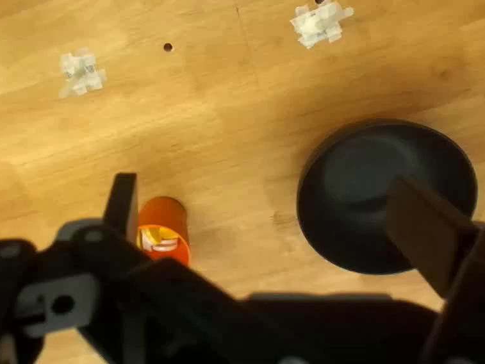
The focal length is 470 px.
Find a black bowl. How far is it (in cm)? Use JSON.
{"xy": [357, 184], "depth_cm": 52.6}
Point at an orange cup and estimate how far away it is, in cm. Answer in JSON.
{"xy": [163, 209], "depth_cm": 53.4}
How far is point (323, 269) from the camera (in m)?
0.58
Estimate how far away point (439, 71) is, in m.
0.48
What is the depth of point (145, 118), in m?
0.54
